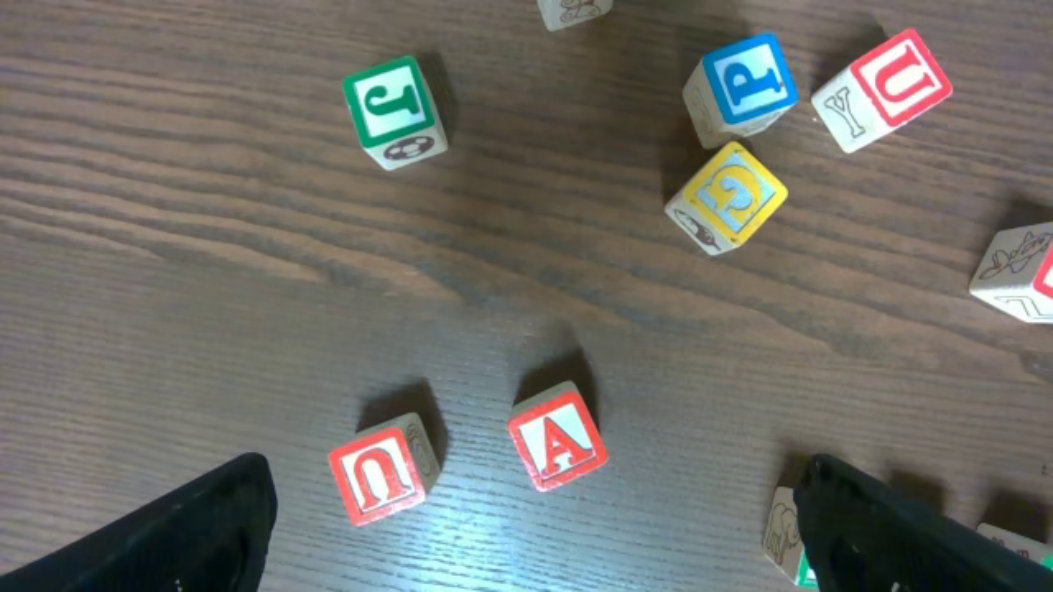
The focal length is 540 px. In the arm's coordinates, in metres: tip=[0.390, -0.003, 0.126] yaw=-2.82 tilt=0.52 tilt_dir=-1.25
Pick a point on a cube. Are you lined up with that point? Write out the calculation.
Cube: at (553, 444)
Where the gripper would land: (527, 402)
Error right in the image ≈ 0.010 m
Error up in the image ≈ -0.014 m
Image right, in the arm's axes = (cos(yaw), sin(yaw)) = (cos(-2.82), sin(-2.82)) = (-0.949, -0.316)
Image up, in the arm's axes = (-sin(yaw), cos(yaw)) = (0.316, -0.949)
Move = error right × image right + error up × image up = 0.010 × (-0.949, -0.316) + (-0.014) × (0.316, -0.949) = (-0.014, 0.010) m
Goal = tip + move = (0.390, -0.003) + (-0.014, 0.010) = (0.376, 0.007) m
Length of the move = √((-0.014)² + 0.010²) = 0.017 m
Lined up (within 0.02 m)? 0.017 < 0.02, so yes
